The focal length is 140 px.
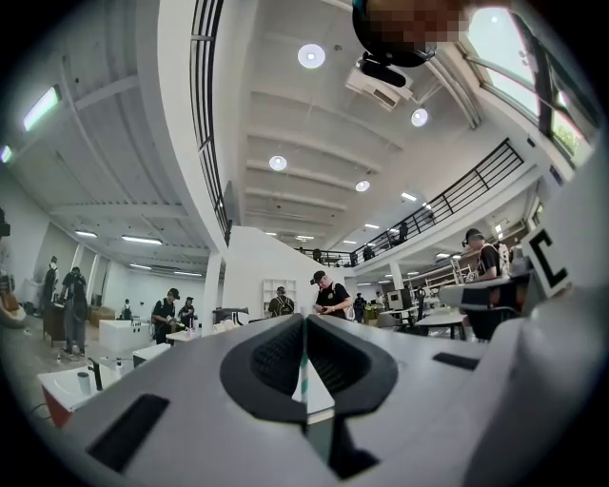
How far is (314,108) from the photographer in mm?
3614

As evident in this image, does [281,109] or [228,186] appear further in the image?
[228,186]

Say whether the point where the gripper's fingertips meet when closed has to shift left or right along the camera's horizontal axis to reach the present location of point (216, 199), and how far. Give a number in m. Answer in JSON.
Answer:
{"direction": "left", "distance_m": 2.158}

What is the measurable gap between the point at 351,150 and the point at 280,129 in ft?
9.500

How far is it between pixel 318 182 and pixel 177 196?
6.040 metres

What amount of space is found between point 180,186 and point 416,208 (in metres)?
10.074

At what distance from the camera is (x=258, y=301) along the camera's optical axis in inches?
152.20

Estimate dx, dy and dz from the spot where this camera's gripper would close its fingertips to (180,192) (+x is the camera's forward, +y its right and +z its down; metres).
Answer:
(1.341, -1.589, -0.698)

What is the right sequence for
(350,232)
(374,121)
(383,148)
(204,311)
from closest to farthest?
(204,311) → (374,121) → (383,148) → (350,232)

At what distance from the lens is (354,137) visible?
4.546 metres

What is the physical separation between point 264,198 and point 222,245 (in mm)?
4351

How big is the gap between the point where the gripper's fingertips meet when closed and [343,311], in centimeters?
204.3

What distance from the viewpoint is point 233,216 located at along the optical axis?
20.825ft

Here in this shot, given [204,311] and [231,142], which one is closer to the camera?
[204,311]

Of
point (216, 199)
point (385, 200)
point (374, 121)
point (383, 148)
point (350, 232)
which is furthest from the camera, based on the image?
point (350, 232)

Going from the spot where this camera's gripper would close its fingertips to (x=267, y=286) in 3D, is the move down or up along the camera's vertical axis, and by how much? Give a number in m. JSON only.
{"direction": "down", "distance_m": 1.249}

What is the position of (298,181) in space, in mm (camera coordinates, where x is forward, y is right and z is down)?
(6595, -271, -2972)

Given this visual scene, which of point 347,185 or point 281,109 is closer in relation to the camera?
point 281,109

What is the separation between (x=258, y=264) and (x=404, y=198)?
750.4cm

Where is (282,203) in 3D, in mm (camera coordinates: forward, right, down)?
(7622, -1188, -2171)

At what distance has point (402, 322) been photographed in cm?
243.1

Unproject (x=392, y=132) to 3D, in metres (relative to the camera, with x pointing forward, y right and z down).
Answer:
(4.001, 3.239, -4.042)

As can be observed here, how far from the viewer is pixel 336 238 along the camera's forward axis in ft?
32.699

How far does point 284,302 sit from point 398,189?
6614mm

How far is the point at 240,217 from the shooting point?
6.414 meters

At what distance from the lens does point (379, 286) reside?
903.1cm

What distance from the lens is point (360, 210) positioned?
780.4 centimetres
